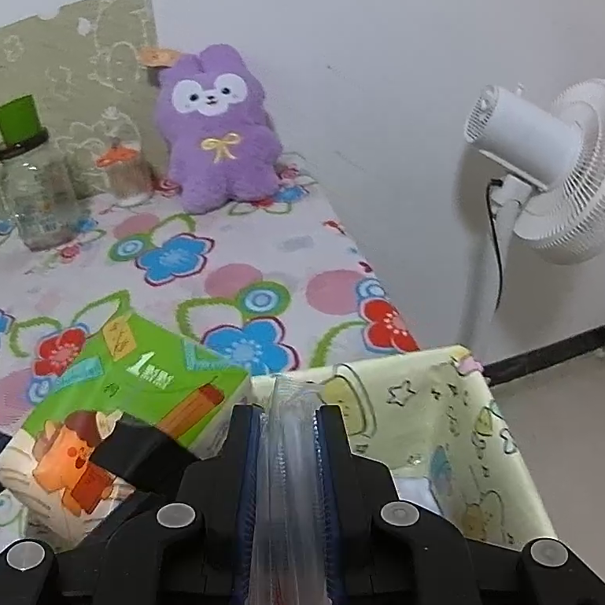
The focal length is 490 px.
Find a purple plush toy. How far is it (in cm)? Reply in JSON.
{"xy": [210, 106], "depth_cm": 53.4}
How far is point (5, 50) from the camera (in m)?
0.52
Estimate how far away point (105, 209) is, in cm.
61.3
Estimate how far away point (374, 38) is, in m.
0.61
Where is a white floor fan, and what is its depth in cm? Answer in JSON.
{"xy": [577, 163], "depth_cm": 54.7}
